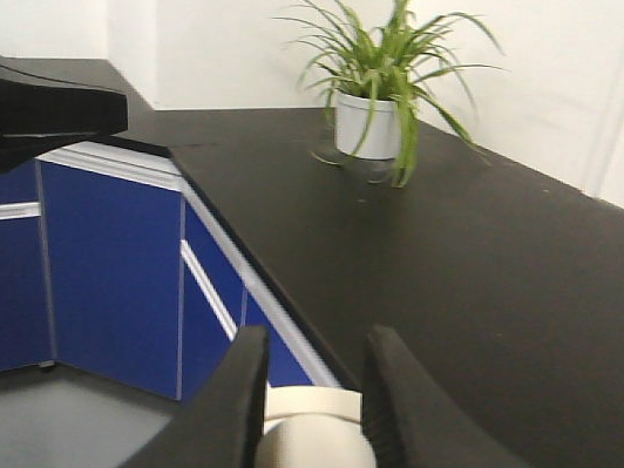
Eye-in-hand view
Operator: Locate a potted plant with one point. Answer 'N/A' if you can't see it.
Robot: (368, 117)
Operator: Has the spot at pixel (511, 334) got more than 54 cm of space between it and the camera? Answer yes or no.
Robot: yes
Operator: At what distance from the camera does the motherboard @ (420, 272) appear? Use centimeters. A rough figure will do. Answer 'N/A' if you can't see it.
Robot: N/A
